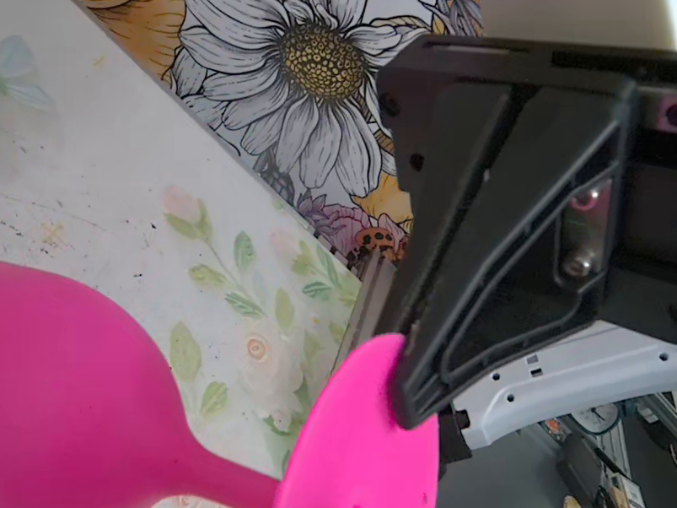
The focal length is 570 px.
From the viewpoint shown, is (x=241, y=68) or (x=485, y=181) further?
(x=241, y=68)

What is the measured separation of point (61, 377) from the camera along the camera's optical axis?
142 mm

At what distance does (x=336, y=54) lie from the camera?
2.214 ft

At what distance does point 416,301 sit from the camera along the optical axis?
0.418ft

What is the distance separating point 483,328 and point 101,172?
0.475 metres

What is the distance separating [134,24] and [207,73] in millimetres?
106

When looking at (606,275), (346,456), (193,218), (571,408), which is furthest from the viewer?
(193,218)

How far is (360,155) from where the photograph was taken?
2.402ft

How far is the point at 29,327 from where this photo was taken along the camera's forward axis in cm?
14.6

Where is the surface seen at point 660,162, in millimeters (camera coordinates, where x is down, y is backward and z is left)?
(-22, -148, -83)

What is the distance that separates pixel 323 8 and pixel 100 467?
23.59 inches

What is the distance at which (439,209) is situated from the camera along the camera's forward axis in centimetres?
13.6

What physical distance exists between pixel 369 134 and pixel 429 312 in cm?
61.0

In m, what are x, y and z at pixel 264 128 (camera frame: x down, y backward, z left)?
(-0.152, -0.745, 0.098)

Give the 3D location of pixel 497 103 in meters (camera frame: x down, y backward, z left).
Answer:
(-0.036, -0.146, -0.040)

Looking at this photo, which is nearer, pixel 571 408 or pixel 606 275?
pixel 606 275

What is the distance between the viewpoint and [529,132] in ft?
0.448

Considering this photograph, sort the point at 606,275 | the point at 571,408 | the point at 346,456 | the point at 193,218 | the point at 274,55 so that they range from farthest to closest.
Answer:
the point at 274,55 > the point at 193,218 > the point at 571,408 > the point at 606,275 > the point at 346,456

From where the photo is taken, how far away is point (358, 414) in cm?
10.9

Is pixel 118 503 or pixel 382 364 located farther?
pixel 118 503

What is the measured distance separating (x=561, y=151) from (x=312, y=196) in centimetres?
65.5

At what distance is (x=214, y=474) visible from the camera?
136 mm

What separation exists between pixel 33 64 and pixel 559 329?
559mm
